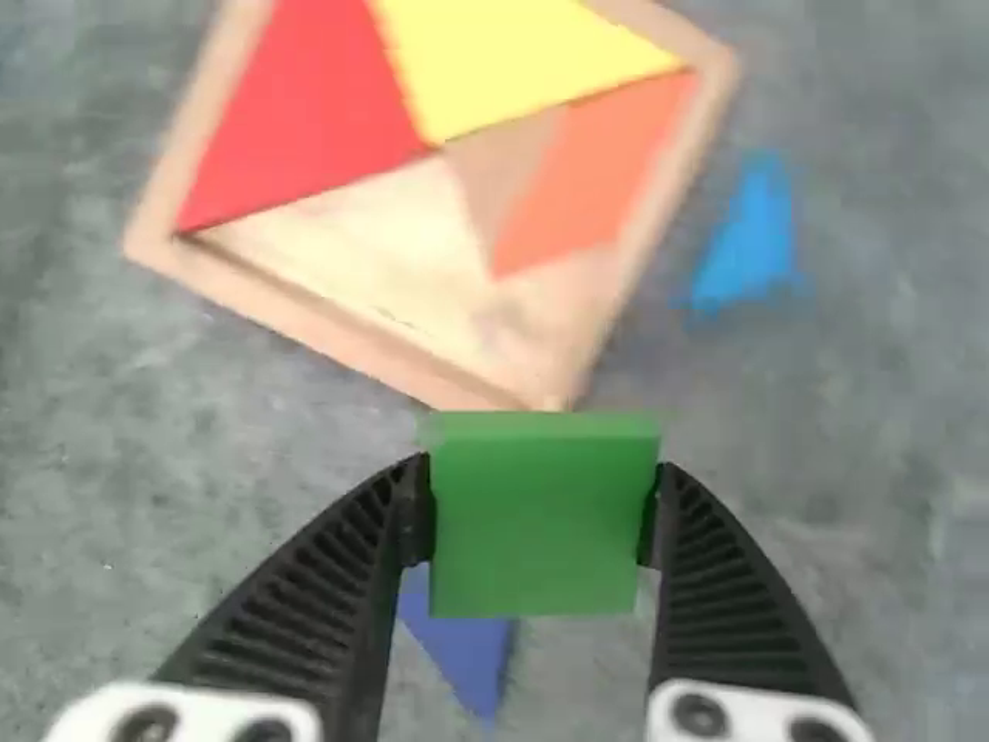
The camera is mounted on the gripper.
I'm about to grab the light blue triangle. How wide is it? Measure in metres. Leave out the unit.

0.024

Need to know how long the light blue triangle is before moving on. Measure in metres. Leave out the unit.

0.037

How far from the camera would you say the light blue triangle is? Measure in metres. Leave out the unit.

0.193

